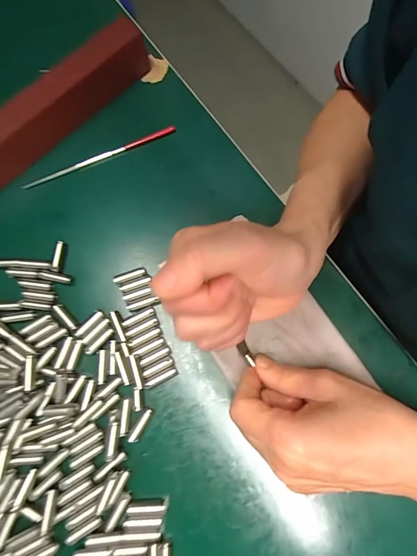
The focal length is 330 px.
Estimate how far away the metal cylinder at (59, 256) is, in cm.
26.4
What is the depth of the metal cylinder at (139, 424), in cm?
23.6
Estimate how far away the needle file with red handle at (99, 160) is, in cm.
28.5
